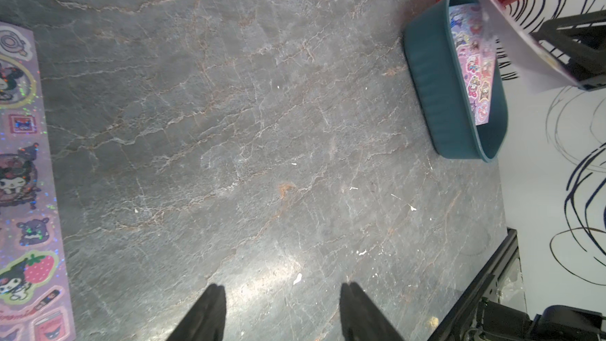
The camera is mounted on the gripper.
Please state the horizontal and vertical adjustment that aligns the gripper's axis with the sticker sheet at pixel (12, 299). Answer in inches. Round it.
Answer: Left 6 inches and down 1 inch
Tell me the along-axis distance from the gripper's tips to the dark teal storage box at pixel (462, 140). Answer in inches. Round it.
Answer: 10 inches
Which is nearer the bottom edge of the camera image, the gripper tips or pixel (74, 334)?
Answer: Pixel (74, 334)
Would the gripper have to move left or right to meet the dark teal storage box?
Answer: Right
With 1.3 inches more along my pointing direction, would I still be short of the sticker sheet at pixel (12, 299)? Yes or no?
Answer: No
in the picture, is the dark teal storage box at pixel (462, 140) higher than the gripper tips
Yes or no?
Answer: Yes
